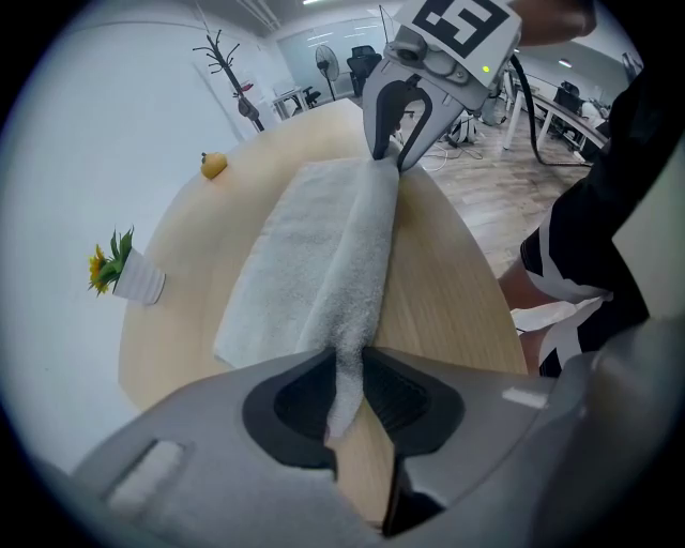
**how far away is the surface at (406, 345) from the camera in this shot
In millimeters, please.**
It's about 107 mm away.

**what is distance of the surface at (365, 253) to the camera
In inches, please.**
About 5.6 in.

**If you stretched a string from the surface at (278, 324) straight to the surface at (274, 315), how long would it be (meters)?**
Best guess: 0.011 m.

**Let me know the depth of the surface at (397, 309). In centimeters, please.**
11.9 cm or so.

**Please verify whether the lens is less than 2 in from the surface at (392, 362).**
nope

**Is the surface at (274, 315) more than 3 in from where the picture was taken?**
yep

